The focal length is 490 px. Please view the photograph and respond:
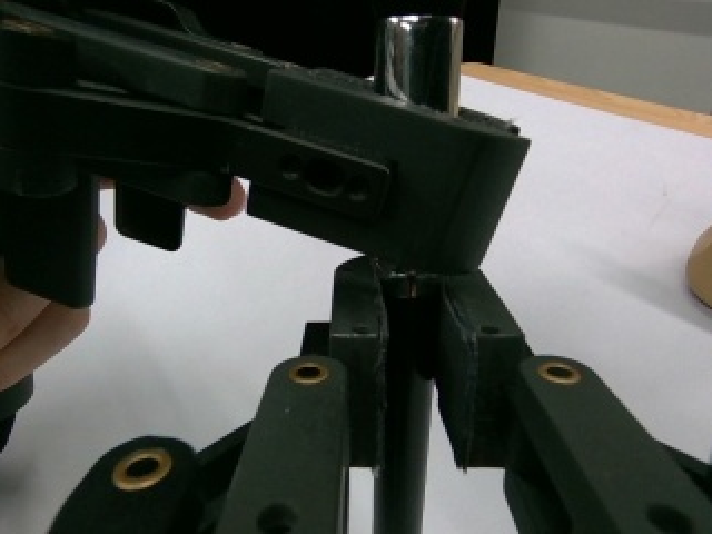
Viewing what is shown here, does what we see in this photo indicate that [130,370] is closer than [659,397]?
No

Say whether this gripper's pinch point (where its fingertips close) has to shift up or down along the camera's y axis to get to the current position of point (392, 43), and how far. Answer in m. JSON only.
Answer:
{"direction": "up", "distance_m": 0.041}

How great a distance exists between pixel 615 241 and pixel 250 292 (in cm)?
22.1

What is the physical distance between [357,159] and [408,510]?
73mm

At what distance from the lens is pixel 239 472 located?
5.2 cm

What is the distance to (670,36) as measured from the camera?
1226 millimetres

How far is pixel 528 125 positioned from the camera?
1.395 feet

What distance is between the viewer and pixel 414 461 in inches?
3.82

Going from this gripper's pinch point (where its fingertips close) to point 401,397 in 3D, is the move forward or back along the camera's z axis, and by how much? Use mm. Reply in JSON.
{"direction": "back", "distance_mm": 19}

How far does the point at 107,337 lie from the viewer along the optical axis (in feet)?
0.89

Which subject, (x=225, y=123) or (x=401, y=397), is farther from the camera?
(x=401, y=397)

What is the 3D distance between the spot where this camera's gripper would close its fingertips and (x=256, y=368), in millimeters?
150

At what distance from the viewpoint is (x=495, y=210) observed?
76 millimetres

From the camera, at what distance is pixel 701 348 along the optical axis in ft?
0.73

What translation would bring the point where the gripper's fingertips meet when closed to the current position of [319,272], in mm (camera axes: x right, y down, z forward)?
(-32, -3, 184)

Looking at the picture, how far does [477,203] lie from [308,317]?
0.20 metres

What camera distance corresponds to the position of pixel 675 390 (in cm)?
20.6

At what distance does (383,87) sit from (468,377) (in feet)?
0.16

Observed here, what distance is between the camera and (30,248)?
0.10 meters

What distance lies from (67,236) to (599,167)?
0.36 metres

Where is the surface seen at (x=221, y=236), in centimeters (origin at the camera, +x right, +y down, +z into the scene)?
(-9.4, -2.1, 33.9)

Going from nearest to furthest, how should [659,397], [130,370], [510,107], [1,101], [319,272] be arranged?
[1,101], [659,397], [130,370], [319,272], [510,107]

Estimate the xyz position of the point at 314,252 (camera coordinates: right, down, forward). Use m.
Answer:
(-0.026, -0.009, 0.313)

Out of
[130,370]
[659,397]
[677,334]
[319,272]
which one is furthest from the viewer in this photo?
[319,272]

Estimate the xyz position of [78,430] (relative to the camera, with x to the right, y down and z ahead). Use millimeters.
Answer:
(-128, 75, 223)

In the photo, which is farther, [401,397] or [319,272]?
[319,272]

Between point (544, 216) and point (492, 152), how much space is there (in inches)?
10.47
